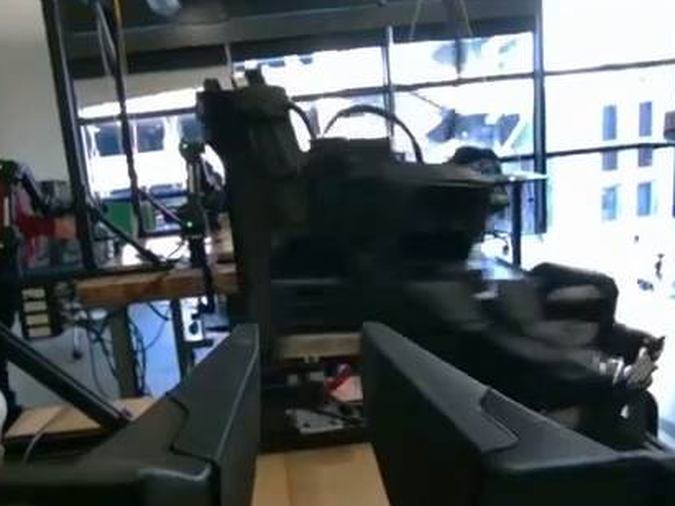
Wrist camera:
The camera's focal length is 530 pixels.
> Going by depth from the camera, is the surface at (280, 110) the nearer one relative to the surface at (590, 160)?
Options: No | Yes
Yes
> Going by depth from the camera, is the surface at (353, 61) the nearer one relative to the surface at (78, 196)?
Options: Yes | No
No
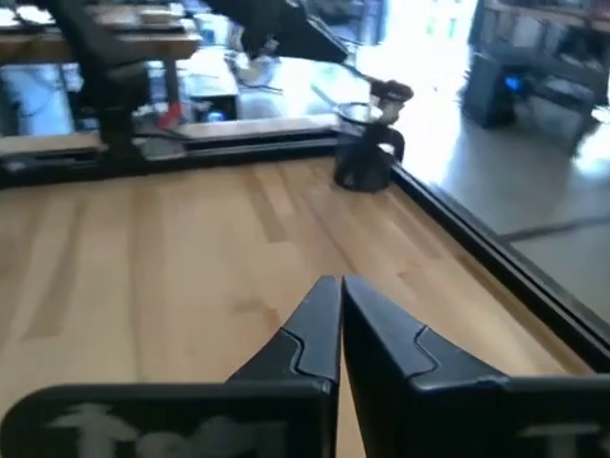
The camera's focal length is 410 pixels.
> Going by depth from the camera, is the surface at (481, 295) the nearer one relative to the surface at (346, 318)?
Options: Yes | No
No
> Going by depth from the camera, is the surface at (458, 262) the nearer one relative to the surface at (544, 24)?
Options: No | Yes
Yes
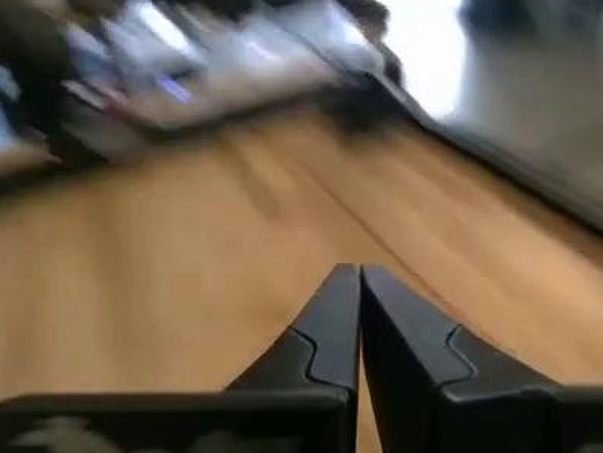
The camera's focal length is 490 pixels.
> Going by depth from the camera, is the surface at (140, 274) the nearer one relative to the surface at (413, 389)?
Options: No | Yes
No
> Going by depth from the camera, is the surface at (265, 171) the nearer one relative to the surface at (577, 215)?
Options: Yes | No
No
